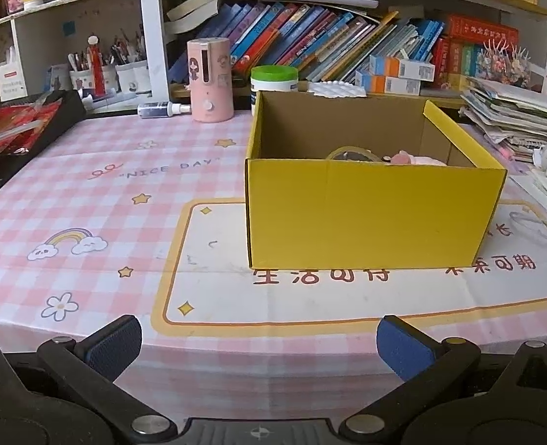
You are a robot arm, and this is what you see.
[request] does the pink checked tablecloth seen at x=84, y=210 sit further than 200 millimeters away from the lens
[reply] yes
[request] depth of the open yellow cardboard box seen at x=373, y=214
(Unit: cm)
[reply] about 32.0 centimeters
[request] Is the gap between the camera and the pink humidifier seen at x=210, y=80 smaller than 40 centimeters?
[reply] no
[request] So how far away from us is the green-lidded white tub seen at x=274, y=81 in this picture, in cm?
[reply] about 64.9 centimeters
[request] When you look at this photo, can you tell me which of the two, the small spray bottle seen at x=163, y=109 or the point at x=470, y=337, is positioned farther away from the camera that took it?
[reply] the small spray bottle seen at x=163, y=109
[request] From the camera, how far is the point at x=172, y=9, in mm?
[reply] about 698 millimeters
